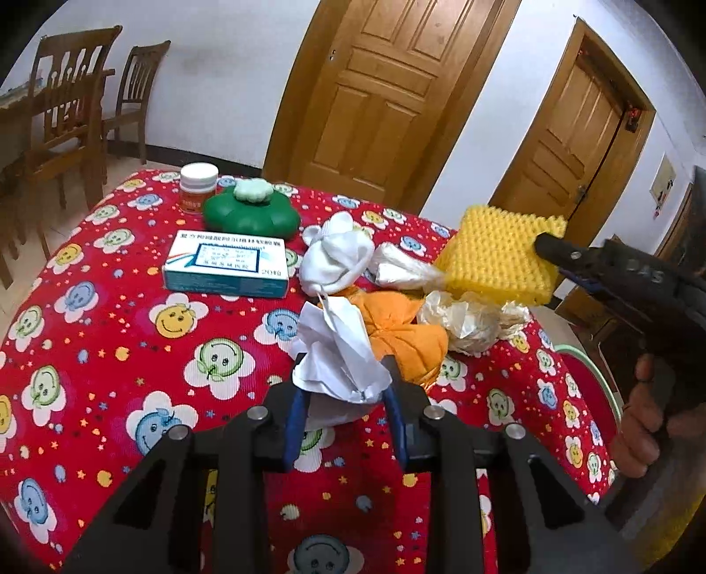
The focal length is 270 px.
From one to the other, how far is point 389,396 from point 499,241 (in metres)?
0.156

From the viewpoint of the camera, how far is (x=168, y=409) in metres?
0.107

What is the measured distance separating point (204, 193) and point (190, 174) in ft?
0.081

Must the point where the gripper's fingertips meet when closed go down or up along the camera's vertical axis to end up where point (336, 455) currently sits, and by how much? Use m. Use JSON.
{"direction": "down", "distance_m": 0.050}

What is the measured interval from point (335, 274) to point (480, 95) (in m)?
1.505

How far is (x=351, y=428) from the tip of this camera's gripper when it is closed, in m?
0.042

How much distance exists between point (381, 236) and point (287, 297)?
164 mm

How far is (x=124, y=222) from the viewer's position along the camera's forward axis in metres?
0.187

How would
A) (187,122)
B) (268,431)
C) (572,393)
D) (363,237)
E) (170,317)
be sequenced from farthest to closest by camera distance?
1. (187,122)
2. (572,393)
3. (363,237)
4. (170,317)
5. (268,431)

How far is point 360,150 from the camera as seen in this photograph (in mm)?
1530

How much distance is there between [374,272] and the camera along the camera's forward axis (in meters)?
0.241

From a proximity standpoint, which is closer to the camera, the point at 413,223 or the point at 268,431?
the point at 268,431

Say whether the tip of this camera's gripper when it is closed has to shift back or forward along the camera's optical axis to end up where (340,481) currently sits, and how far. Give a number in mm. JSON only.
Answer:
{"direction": "back", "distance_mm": 18}

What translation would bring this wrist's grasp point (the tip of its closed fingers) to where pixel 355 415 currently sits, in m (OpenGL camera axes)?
(0.003, -0.018, 0.022)

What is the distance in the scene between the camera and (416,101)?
128.4 cm

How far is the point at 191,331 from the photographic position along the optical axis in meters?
0.145

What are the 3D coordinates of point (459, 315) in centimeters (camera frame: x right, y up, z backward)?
(7.8, -1.7, -18.2)

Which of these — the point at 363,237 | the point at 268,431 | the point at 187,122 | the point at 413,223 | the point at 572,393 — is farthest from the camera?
the point at 187,122

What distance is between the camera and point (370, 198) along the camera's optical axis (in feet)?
5.622

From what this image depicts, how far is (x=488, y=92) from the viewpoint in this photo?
1011 millimetres

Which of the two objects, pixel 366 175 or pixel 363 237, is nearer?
pixel 363 237

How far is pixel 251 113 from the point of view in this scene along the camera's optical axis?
4.062ft

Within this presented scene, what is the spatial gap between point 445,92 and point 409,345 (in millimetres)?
1703

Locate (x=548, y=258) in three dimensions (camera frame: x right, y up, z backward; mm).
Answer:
(132, 23, -145)

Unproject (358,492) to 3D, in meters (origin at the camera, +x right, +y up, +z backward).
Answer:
(0.005, -0.101, -0.110)

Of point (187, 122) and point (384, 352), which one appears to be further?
point (187, 122)

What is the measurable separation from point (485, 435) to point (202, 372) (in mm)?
138
